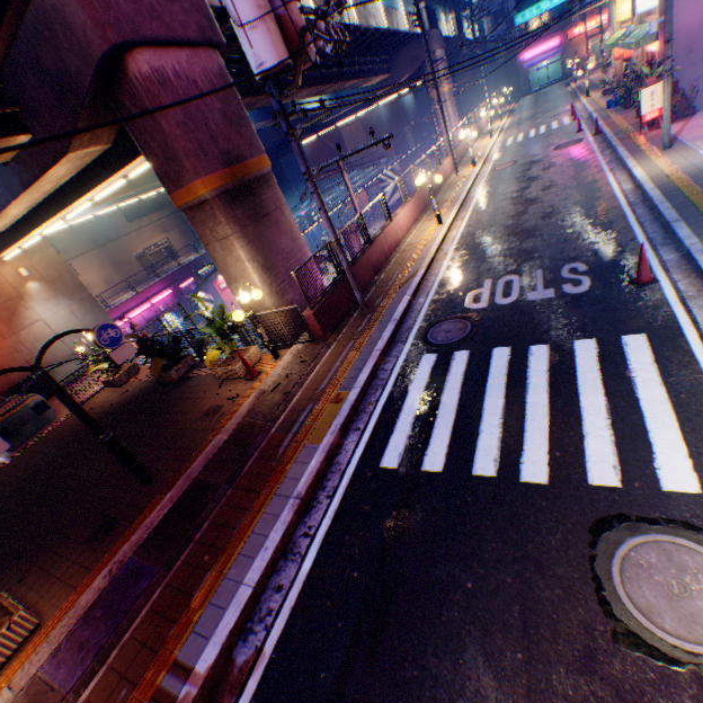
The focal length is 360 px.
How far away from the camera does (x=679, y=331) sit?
19.7 ft

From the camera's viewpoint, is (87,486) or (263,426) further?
(87,486)

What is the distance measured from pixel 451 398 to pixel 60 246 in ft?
171

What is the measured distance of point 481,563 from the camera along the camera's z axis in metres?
4.32

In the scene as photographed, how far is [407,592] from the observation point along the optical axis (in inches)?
173

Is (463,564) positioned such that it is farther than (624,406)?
No

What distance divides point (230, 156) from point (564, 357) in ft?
32.1

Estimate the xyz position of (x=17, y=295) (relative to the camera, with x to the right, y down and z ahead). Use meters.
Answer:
(-17.80, -2.98, 19.25)

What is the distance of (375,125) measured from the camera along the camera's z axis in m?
44.5

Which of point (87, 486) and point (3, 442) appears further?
point (87, 486)

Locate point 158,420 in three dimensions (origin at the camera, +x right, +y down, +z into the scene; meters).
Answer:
(-5.44, 1.94, 10.19)

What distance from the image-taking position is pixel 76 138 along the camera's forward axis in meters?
9.26

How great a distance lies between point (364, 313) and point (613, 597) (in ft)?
27.7

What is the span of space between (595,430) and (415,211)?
14781 mm

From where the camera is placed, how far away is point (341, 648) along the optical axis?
4183 mm

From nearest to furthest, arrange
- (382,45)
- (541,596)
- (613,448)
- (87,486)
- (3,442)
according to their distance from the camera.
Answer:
(541,596)
(613,448)
(3,442)
(87,486)
(382,45)

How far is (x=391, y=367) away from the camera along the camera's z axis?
8.46 meters

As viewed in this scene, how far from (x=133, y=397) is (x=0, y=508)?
4.27 m

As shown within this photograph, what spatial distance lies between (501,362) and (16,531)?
37.4 ft

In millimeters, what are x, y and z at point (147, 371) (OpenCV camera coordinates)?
(-8101, 774, 14325)

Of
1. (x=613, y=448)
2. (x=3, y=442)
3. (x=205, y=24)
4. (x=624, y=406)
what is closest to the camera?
(x=613, y=448)

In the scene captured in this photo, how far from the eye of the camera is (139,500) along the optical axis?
742 centimetres

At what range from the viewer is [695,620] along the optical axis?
3262 millimetres
